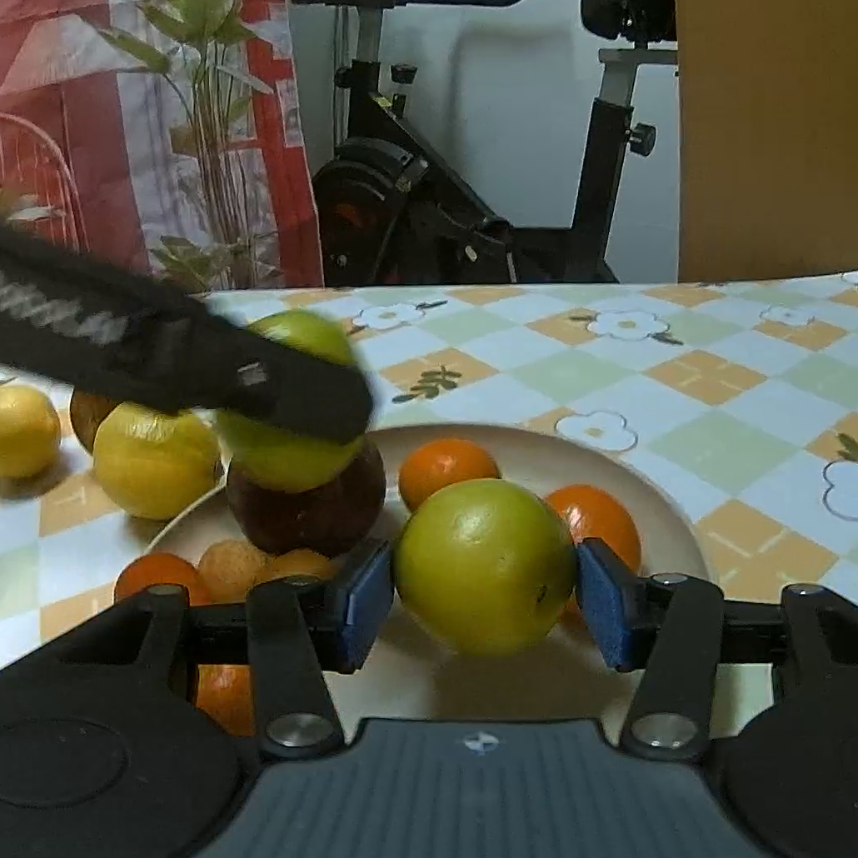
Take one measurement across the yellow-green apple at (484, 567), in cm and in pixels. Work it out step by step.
True size ~ 3.7 cm
Edges: (432, 631), (541, 500)
Size in pixels = sqrt((541 - 432)**2 + (631 - 500)**2) = 170 px
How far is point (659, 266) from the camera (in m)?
1.210
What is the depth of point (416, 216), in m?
1.223
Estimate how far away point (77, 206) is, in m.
0.858
